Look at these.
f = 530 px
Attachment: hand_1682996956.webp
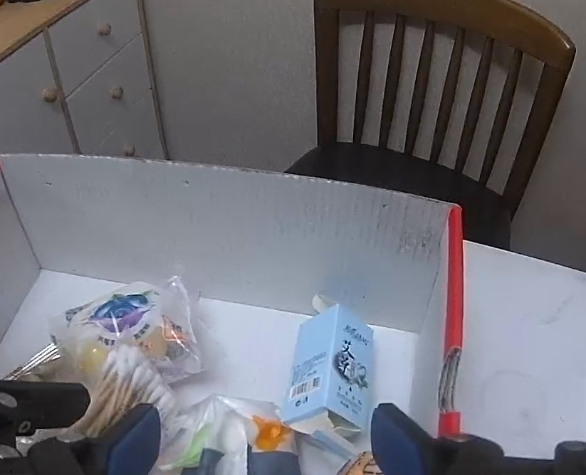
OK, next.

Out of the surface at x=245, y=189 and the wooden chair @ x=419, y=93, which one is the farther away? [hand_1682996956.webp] The wooden chair @ x=419, y=93.
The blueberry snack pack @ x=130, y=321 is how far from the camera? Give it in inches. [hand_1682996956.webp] Somewhere near 10.6 inches.
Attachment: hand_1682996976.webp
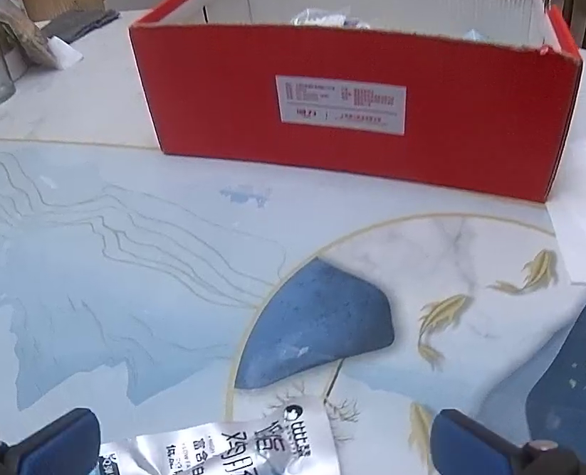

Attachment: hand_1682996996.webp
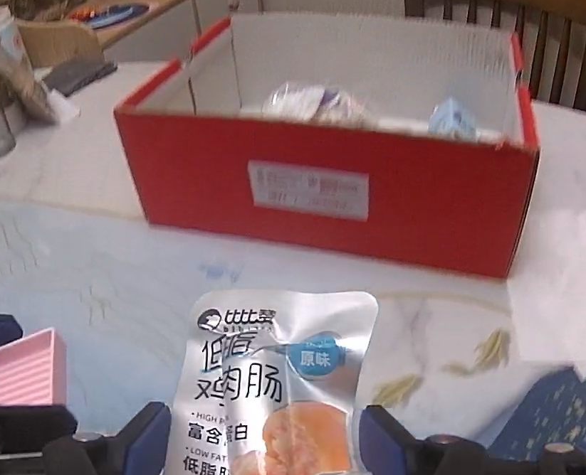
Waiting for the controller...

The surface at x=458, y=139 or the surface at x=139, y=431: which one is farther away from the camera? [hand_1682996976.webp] The more distant is the surface at x=458, y=139.
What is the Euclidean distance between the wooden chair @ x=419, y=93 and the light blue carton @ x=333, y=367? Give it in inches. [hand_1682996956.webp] The distance is about 31.7 inches.
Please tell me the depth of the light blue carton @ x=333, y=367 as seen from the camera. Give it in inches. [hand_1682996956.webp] Somewhere near 10.3 inches.
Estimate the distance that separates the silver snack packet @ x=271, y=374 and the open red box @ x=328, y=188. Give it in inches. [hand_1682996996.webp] I get 8.0 inches.
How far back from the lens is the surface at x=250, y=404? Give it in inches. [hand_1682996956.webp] The surface at x=250, y=404 sits about 10.0 inches away.
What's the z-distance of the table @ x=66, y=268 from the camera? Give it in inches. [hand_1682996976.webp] Somewhere near 12.6 inches.
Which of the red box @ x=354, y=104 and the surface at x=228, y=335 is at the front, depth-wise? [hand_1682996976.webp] The surface at x=228, y=335 is in front.
